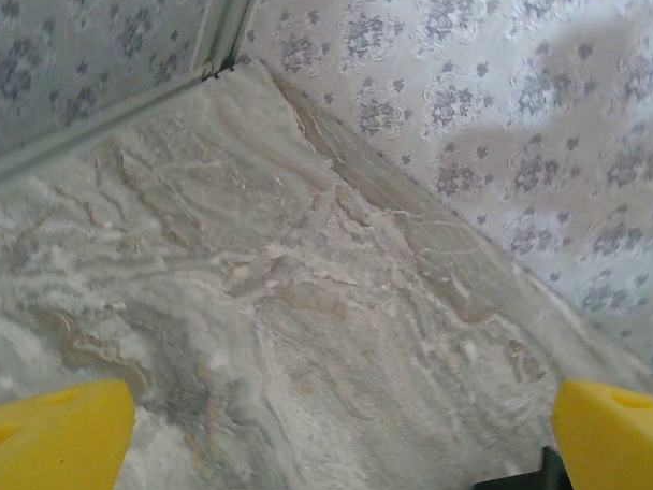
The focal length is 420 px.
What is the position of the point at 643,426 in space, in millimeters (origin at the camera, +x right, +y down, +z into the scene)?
(52, 30, 67)

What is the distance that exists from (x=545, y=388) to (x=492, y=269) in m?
0.137

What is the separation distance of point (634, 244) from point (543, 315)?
0.394 ft

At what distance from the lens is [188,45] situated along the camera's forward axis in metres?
0.461

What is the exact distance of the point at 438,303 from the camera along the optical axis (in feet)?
1.347

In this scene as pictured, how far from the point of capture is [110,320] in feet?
0.874

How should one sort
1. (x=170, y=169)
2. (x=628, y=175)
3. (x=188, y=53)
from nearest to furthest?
1. (x=170, y=169)
2. (x=628, y=175)
3. (x=188, y=53)

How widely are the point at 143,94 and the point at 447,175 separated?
0.337 m

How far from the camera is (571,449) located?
8.5 cm

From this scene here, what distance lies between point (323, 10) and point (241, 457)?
1.375 feet

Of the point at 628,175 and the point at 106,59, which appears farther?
the point at 628,175

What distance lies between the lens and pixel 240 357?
0.956 feet

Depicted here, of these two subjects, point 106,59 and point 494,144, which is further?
point 494,144

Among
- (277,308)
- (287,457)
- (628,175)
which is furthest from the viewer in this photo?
(628,175)

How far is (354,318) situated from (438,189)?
0.226m

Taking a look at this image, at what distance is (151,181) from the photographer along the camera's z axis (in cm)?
33.9

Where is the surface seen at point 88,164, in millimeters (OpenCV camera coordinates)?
(-180, -61, 320)

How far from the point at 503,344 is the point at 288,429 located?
9.81 inches

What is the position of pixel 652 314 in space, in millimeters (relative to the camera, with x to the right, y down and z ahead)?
(382, 81, 479)

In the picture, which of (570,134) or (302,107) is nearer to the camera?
(570,134)

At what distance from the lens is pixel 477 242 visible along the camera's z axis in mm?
497

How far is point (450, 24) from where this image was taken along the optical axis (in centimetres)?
39.4

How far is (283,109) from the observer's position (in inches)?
18.43
